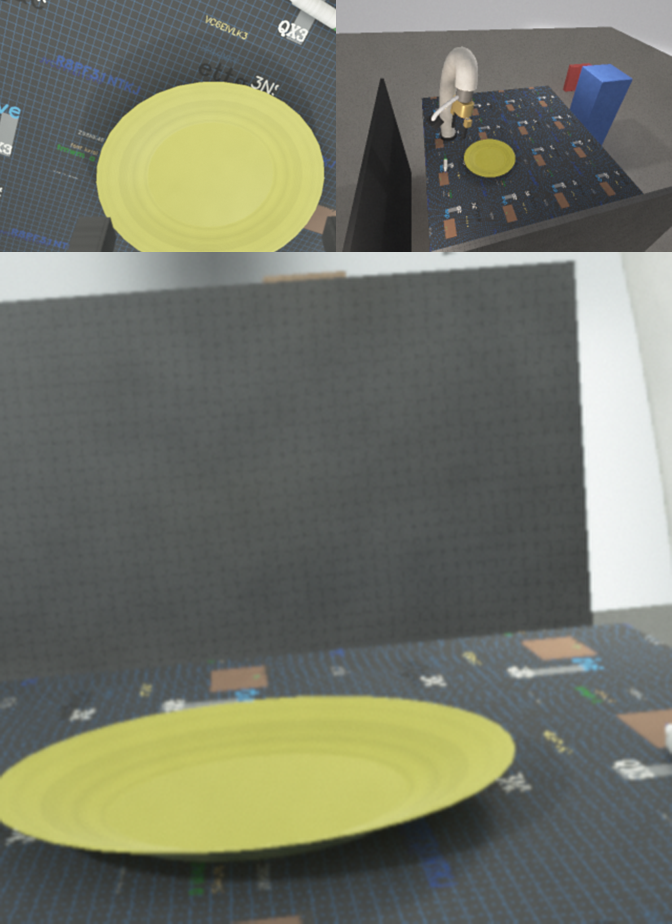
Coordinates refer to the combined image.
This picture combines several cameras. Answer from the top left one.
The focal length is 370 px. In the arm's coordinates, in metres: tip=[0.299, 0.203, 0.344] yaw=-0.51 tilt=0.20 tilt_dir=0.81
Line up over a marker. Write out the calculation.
Marker: pixel (314, 6)
Going straight down, the gripper lands at: (202, 32)
Error right in the picture ~ 0.103 m
Error up in the picture ~ 0.027 m
Picture right, in the arm's axes = (cos(yaw), sin(yaw)) = (cos(-0.51), sin(-0.51)) = (0.873, -0.488)
Picture up, in the arm's axes = (-sin(yaw), cos(yaw)) = (0.488, 0.873)
Move = error right * picture right + error up * picture up = 0.103 * (0.873, -0.488) + 0.027 * (0.488, 0.873) = (0.103, -0.027) m
New position = tip + move = (0.299, 0.203) + (0.103, -0.027) = (0.402, 0.176) m
Length of the move = sqrt(0.103**2 + (-0.027)**2) = 0.106 m
Lined up before moving (within 0.02 m)? 0.106 >= 0.02, so no
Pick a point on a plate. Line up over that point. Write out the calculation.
Plate: pixel (210, 175)
Going straight down, the gripper lands at: (202, 32)
Error right in the picture ~ 0.005 m
Error up in the picture ~ -0.167 m
Picture right, in the arm's axes = (cos(yaw), sin(yaw)) = (cos(-0.51), sin(-0.51)) = (0.873, -0.488)
Picture up, in the arm's axes = (-sin(yaw), cos(yaw)) = (0.488, 0.873)
Move = error right * picture right + error up * picture up = 0.005 * (0.873, -0.488) + (-0.167) * (0.488, 0.873) = (-0.077, -0.148) m
New position = tip + move = (0.299, 0.203) + (-0.077, -0.148) = (0.222, 0.055) m
Length of the move = sqrt((-0.077)**2 + (-0.148)**2) = 0.167 m
Lined up before moving (within 0.02 m)? 0.167 >= 0.02, so no
